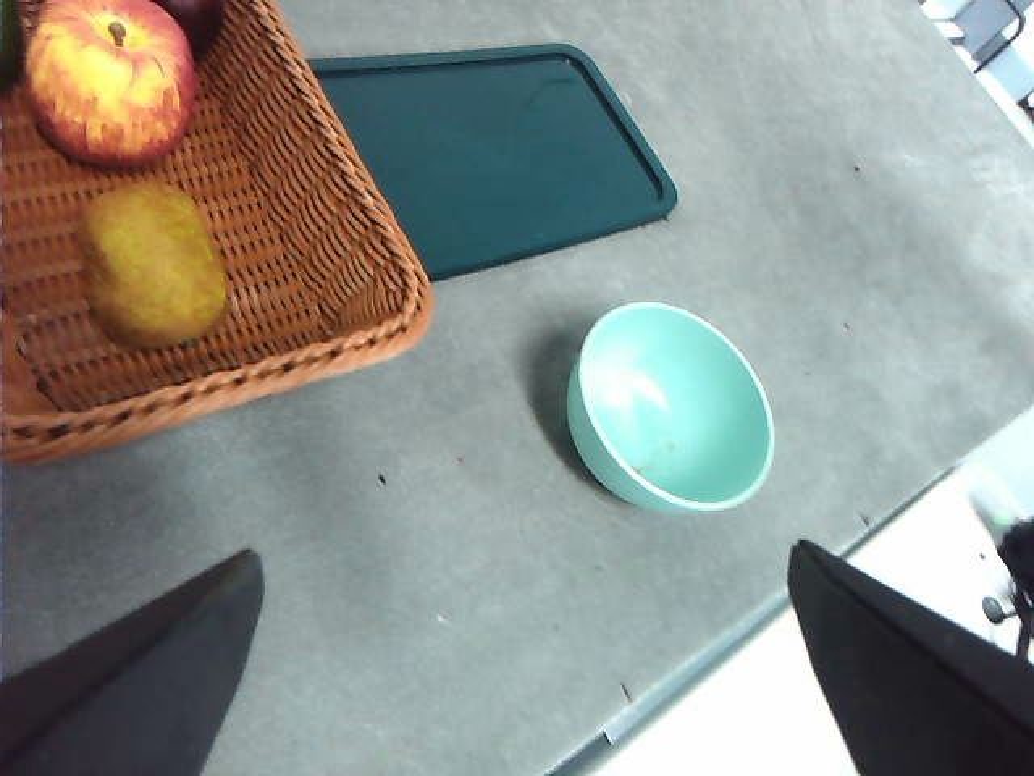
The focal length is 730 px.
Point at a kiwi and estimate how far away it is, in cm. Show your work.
Pixel: (154, 264)
Edges: (131, 185), (171, 345)
Apparent size = sqrt((171 - 131)^2 + (345 - 185)^2) = 165 px
Physical size ≈ 6.8 cm
Depth = focal length * physical size / apparent size = 730 * 6.8 / 165 = 30.1 cm
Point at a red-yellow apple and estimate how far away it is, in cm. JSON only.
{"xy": [110, 76], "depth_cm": 31.3}
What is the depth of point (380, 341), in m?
0.32
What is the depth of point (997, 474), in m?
0.56
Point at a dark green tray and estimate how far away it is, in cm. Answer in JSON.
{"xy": [485, 154], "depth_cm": 48.9}
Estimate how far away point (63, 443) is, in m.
0.26
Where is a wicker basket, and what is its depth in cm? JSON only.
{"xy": [307, 243], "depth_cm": 37.8}
